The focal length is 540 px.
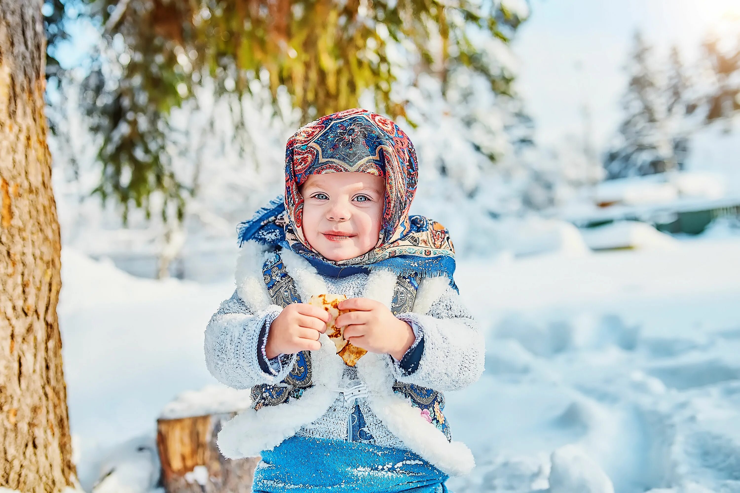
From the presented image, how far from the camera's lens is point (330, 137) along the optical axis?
1.59 m

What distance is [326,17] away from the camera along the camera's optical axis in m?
3.59

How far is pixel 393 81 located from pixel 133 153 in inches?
96.2

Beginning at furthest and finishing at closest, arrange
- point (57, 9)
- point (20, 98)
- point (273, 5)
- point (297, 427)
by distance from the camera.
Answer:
point (57, 9)
point (273, 5)
point (20, 98)
point (297, 427)

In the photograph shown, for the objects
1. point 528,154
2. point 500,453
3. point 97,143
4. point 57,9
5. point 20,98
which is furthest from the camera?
point 528,154

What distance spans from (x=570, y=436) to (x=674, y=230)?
83.1ft

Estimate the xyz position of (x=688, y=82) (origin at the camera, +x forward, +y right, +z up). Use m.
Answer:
(36.09, 21.23, 10.94)

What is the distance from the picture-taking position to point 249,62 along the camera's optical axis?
151 inches

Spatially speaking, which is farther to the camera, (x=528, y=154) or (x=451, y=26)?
(x=528, y=154)

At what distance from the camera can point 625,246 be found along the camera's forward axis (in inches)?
559

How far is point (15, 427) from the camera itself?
5.89ft

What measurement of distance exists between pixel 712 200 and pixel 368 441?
2750 cm

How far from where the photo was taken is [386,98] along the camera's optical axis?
14.0 ft

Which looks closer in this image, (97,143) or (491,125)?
(97,143)

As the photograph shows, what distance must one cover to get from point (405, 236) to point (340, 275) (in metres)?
0.23

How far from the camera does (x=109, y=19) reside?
4223mm

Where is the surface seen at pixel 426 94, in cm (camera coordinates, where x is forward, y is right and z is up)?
(1238, 130, 349)

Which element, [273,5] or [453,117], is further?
[453,117]

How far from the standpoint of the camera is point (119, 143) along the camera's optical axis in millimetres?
4824

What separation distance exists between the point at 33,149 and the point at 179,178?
12755 millimetres

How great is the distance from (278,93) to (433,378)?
3.81 meters

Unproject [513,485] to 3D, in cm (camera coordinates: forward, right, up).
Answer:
(237, 63, -105)

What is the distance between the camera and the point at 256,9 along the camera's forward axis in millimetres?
3615
